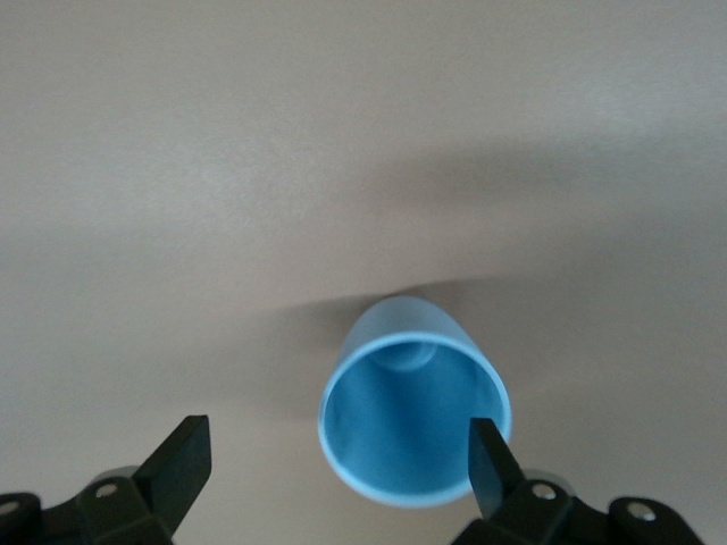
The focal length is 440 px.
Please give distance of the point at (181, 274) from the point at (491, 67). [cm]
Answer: 21.7 cm
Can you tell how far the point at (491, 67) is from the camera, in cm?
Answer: 24.1 cm
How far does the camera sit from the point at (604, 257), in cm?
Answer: 26.4 cm
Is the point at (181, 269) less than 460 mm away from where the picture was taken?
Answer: Yes
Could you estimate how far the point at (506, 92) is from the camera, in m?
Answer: 0.244 m
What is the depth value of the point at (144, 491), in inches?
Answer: 4.5 in
